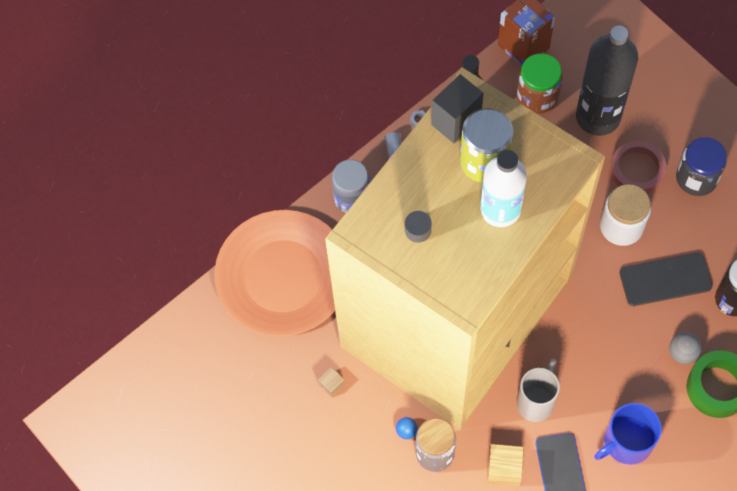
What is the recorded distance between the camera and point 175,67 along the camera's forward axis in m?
3.691

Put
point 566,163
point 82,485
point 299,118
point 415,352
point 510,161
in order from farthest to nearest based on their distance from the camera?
point 299,118, point 82,485, point 415,352, point 566,163, point 510,161

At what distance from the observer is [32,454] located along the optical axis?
3.328 meters

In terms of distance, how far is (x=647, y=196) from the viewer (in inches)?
105.97

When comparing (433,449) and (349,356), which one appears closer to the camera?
(433,449)

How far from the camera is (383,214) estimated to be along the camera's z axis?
224.9 cm

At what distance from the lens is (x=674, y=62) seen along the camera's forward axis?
2.918 metres

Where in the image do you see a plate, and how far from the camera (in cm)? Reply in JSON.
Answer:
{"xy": [276, 273], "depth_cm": 276.8}

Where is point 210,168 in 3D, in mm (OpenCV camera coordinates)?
(-379, -185, 3584)

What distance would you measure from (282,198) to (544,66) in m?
0.943

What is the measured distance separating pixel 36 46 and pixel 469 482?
5.755 ft

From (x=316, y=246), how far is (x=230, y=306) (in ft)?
0.648

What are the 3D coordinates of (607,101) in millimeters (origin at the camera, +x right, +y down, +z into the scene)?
(438, -264, 2733)

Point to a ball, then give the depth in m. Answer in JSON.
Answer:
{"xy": [406, 428], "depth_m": 2.613}

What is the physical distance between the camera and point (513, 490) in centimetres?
260.7

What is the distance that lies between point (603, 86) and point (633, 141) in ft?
0.617

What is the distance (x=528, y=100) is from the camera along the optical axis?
2842 millimetres

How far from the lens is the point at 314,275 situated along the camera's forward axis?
9.071ft

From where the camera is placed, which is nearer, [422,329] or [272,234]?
[422,329]
